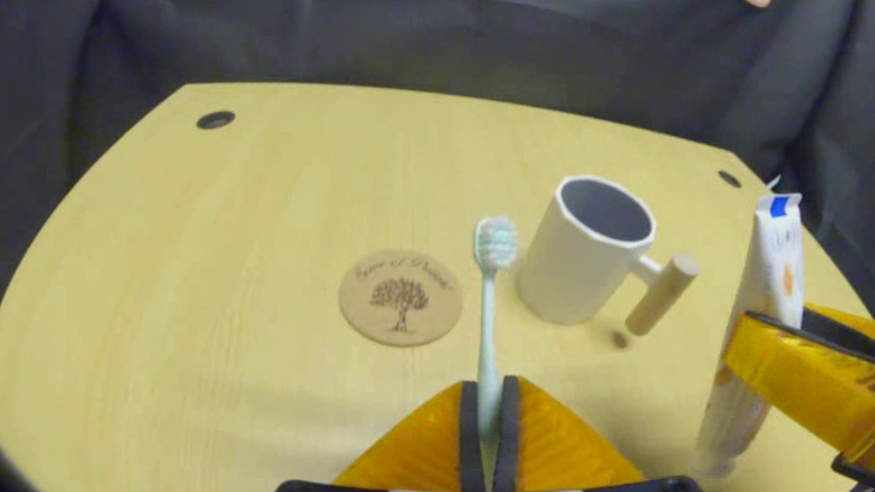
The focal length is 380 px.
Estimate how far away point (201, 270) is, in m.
0.262
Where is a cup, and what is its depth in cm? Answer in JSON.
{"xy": [593, 238], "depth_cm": 25.2}
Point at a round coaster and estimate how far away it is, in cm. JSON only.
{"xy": [400, 289], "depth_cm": 30.5}
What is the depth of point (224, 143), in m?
0.407
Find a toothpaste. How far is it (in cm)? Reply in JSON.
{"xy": [769, 292], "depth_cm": 13.2}
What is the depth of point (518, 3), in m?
0.590
